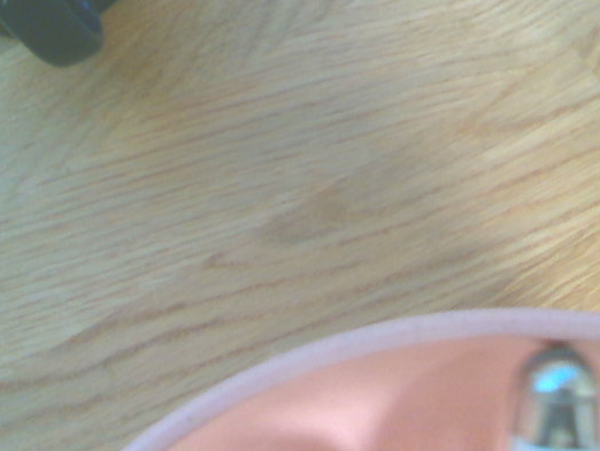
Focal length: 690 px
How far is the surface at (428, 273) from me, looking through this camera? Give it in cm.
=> About 21.3 cm.
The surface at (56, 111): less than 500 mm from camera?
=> yes
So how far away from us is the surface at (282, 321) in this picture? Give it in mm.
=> Close to 215 mm.
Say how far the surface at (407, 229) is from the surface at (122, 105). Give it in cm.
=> Best guess: 10.7 cm.
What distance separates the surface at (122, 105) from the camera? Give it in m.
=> The camera is 0.243 m from the surface at (122, 105).
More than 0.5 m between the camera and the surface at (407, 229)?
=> no
